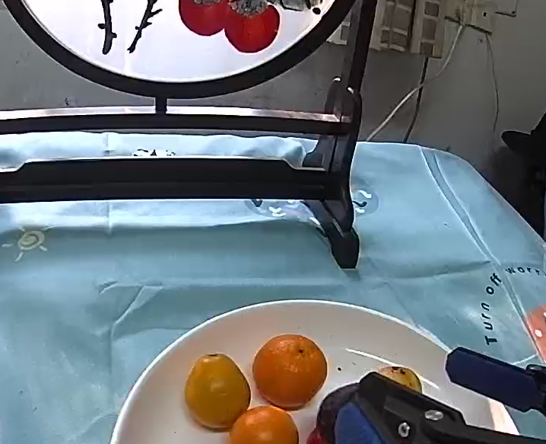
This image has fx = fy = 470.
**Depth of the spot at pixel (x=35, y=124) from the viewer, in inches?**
13.7 inches.

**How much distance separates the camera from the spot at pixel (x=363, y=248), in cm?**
45.3 centimeters.

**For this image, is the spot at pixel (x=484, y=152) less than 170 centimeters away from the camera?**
Yes.

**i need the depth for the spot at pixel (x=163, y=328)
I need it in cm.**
32.0 centimeters.

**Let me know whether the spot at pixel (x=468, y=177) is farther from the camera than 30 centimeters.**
Yes.

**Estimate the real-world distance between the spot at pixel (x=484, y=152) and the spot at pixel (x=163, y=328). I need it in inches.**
48.1 inches.

